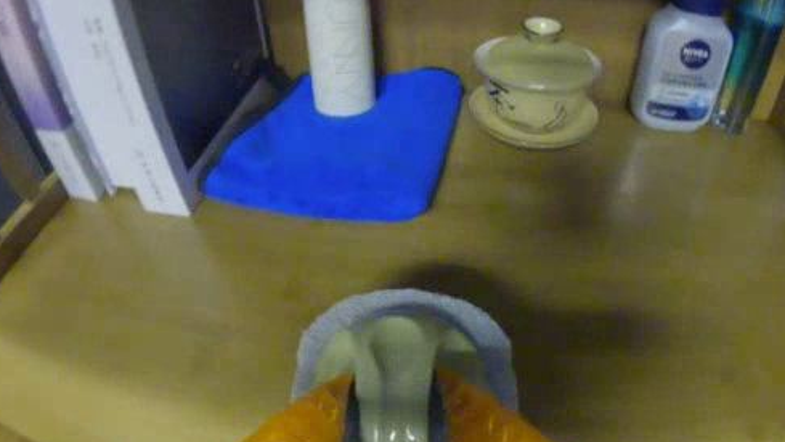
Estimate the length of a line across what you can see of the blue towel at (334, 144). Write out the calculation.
Real size ~ 13.6 cm
Edge pixels: (231, 144), (448, 144)
Size in the image = 448 - 231 = 217 px
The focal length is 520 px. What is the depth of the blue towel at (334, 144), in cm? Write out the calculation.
Distance from the camera = focal length * real size / size in the image = 520 * 13.6 / 217 = 32.6 cm
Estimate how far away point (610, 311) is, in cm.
23.1
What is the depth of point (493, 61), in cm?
31.6
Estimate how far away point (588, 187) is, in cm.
30.8
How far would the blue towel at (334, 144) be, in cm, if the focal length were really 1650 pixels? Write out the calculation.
Distance from the camera = focal length * real size / size in the image = 1650 * 13.6 / 217 = 103.4 cm
